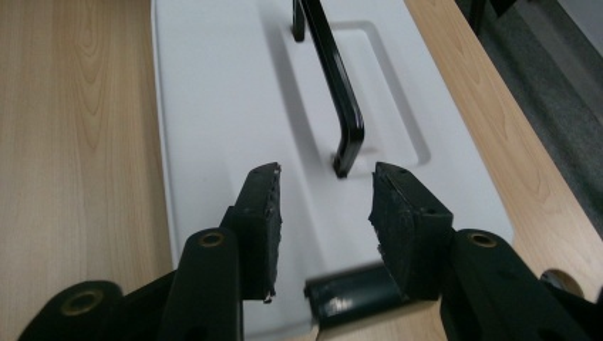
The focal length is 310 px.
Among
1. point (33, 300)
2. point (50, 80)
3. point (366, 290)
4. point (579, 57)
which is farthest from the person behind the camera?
point (579, 57)

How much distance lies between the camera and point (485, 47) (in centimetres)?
133.7

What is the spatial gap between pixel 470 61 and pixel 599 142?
124.7 centimetres

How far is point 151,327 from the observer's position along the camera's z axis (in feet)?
0.200

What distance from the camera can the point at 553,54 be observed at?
1.376m

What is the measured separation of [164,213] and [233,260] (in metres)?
0.247

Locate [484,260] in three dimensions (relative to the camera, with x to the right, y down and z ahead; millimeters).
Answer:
(37, 18, 62)

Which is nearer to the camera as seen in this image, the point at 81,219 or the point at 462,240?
the point at 462,240

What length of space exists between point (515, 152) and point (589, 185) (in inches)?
43.49

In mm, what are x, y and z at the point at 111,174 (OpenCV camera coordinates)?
(-178, 4, 289)

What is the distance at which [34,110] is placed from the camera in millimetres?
302

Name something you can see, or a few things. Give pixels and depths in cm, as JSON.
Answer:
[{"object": "black latch", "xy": [349, 291], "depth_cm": 14.3}]

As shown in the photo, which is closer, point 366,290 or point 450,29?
point 366,290

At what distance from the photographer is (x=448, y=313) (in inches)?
2.73

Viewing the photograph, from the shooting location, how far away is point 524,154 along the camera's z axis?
0.373 m

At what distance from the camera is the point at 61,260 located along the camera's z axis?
0.256 metres

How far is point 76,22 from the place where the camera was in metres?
0.350
